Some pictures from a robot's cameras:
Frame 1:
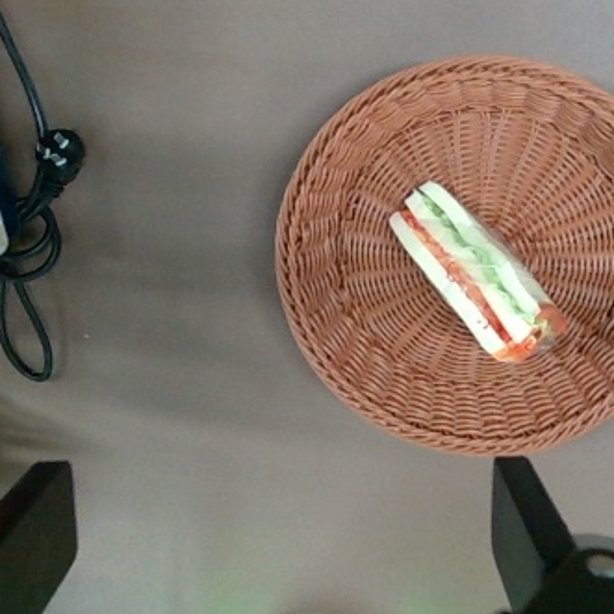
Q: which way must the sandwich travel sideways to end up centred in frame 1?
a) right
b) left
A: b)
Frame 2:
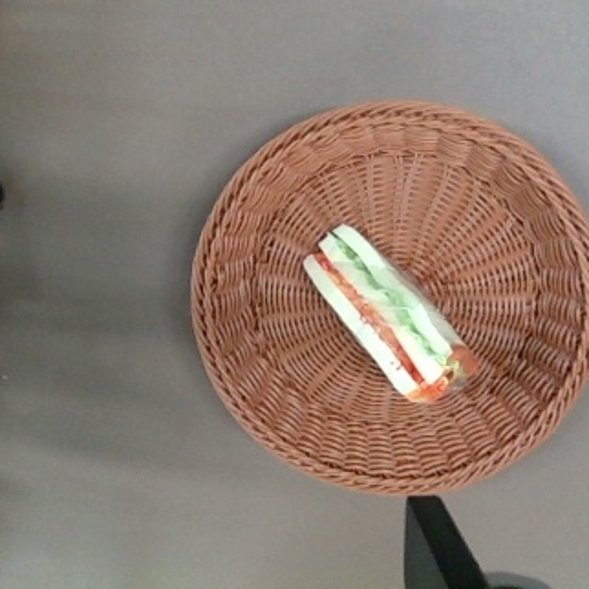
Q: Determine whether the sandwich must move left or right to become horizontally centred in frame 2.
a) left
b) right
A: a)
